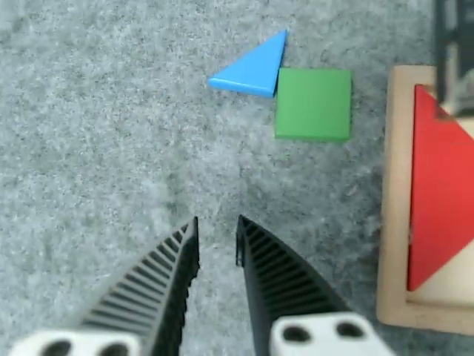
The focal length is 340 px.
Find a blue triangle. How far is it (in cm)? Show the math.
Location: (252, 68)
Opposite edges: (245, 54), (273, 96)
Size in pixels = sqrt((273 - 245)^2 + (96 - 54)^2) = 50 px
Real size: about 2.2 cm
Depth = focal length * real size / size in pixels = 340 * 2.2 / 50 = 15.0 cm
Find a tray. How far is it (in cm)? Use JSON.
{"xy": [392, 193], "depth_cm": 13.7}
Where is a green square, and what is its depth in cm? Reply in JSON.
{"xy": [312, 104], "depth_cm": 14.2}
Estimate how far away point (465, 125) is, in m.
0.14
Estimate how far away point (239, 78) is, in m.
0.15
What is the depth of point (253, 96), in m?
0.15
